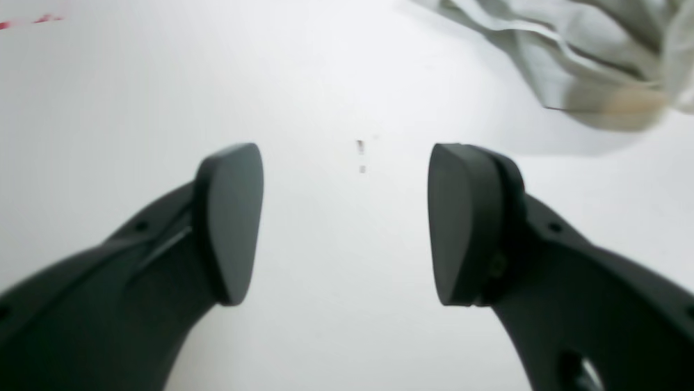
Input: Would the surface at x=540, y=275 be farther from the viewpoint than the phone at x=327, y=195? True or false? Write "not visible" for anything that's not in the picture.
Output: not visible
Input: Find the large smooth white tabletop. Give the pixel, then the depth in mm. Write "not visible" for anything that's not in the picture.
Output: x=292, y=76, 258 millimeters
